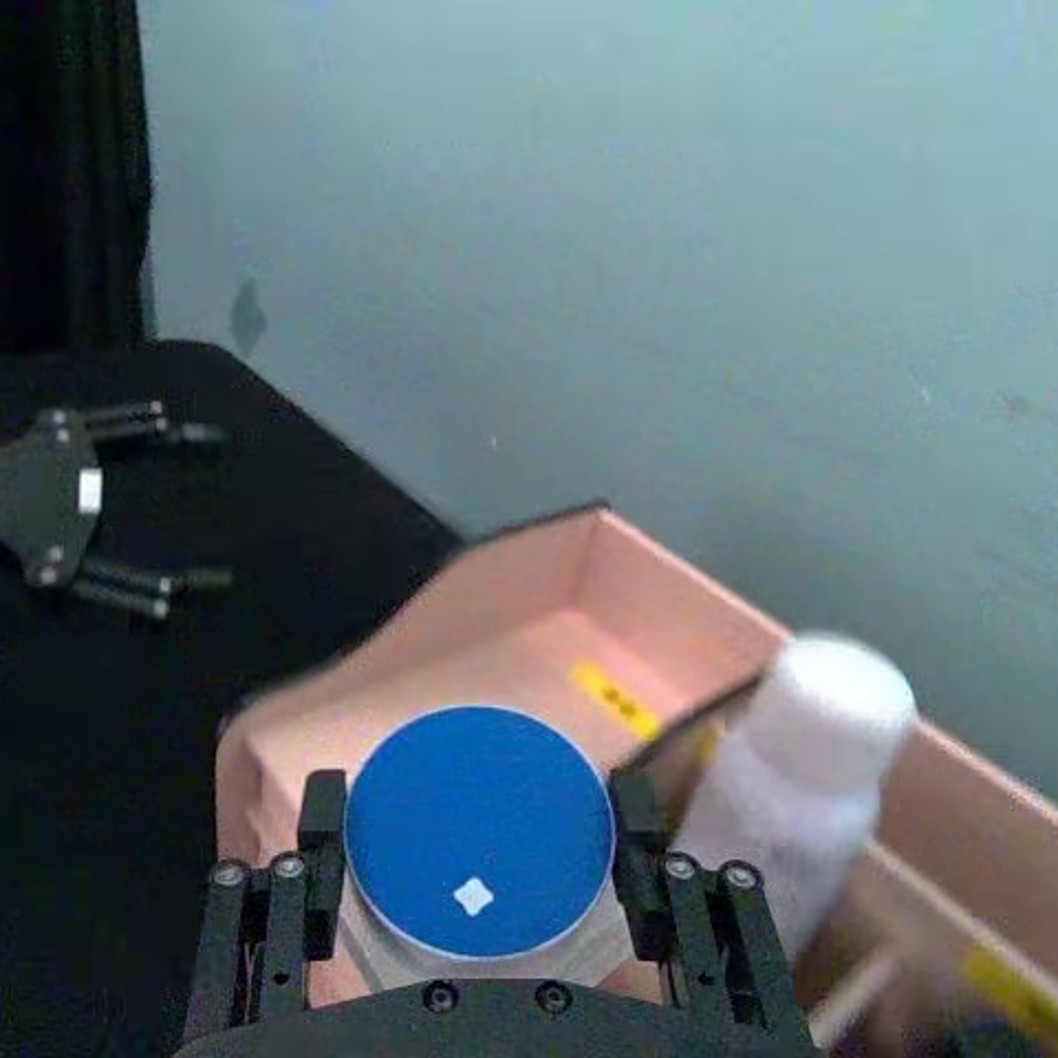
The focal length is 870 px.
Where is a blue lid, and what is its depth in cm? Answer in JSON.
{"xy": [477, 832], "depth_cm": 15.1}
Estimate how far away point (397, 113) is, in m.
0.569
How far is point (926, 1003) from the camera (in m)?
0.251
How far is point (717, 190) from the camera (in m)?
0.404
